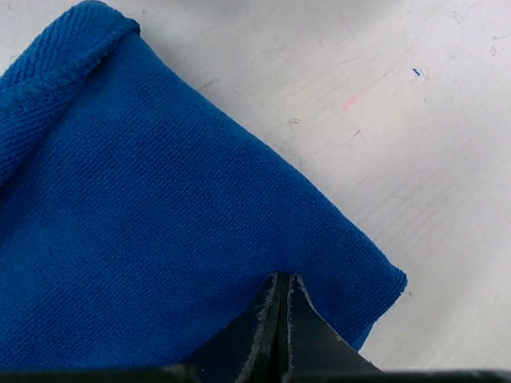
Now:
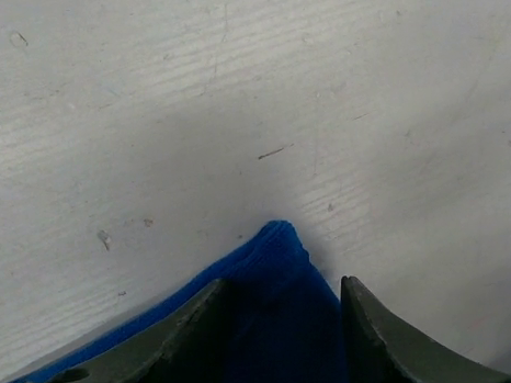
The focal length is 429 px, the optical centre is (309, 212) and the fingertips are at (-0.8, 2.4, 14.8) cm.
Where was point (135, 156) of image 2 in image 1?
out of view
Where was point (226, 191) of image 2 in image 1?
[31, 15]
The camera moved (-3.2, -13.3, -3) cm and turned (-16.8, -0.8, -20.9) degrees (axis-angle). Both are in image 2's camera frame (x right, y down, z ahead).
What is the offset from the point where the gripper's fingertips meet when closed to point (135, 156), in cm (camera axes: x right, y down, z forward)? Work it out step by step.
Match in image 1: out of view, so can't triangulate
Estimated depth ≈ 13.9 cm
Right of the camera = (x - centre x) * depth / focal length = (135 - 309) * 13.9 / 429 = -5.6 cm
Down from the camera = (y - centre y) * depth / focal length = (156 - 212) * 13.9 / 429 = -1.8 cm
From the fingertips = (right, down, depth) - fingertips = (-5.6, -1.8, 13.9) - (-0.8, 2.4, 14.8) = (-4.8, -4.2, -0.9) cm
Would the fingertips close on that exact spot? no
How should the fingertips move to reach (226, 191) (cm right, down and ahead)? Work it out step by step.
Match in image 1: (31, 15)
Lens distortion: small
Corrected for the turn = (31, 15) rotated by (16.8, 0.8, 20.9) degrees = (106, -280)
Shift in y = -280 - 191 = -471 px
Pixels from centre = -280 - 212 = -492 px
Depth = (focal length * move down - pixels from centre * move ahead) / shift = (429 * (-13.3) - (-492) * (-3)) / (-471) = (-5705.7 - 1476) / (-471) = -7181.7 / (-471) = 15.2 cm
Right of the camera = (x - centre x) * depth / focal length = (226 - 309) * 15.2 / 429 = -2.9 cm
Down from the camera = (y - centre y) * depth / focal length = (191 - 212) * 15.2 / 429 = -0.7 cm
From the fingertips = (right, down, depth) - fingertips = (-2.9, -0.7, 15.2) - (-0.8, 2.4, 14.8) = (-2.1, -3.1, 0.4) cm
Would the fingertips close on that exact spot? no
